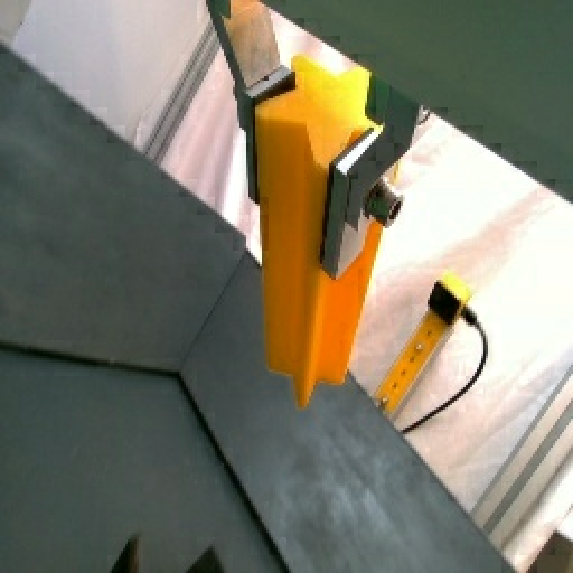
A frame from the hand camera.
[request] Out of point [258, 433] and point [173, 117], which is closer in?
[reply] point [258, 433]
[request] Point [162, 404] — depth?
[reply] 16.9 inches
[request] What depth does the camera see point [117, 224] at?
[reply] 16.4 inches
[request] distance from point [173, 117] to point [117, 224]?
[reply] 23.5 inches
